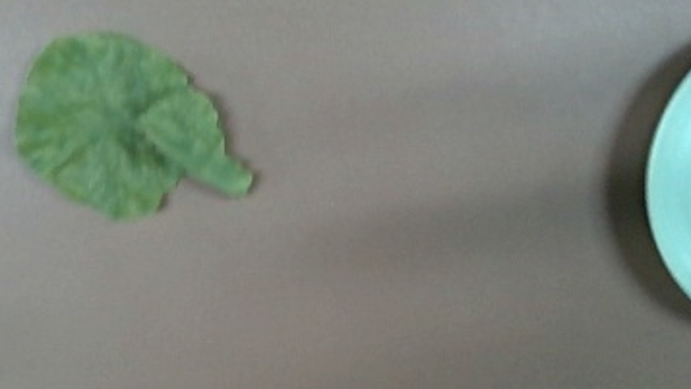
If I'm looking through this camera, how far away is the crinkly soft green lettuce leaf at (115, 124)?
about 0.455 m
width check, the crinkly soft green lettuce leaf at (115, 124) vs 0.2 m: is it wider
no
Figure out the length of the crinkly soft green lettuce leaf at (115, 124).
about 0.147 m
